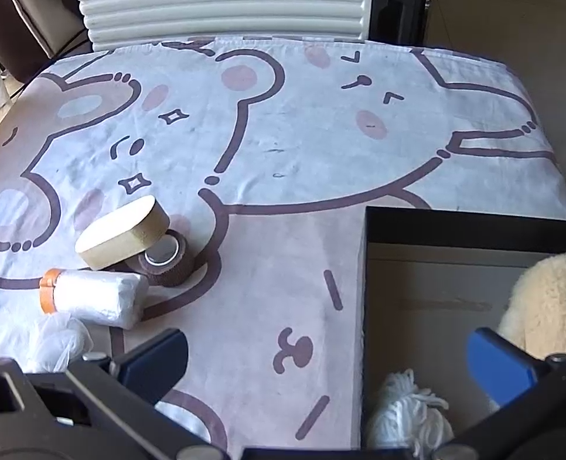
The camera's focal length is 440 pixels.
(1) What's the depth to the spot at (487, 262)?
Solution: Roughly 32.5 centimetres.
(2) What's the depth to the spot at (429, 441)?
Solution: Roughly 21.3 centimetres.
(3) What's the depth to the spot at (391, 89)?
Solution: Roughly 47.3 centimetres.
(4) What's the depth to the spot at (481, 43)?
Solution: Roughly 83.8 centimetres.
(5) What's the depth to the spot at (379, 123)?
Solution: Roughly 44.0 centimetres.
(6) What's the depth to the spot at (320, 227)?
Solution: Roughly 36.9 centimetres.
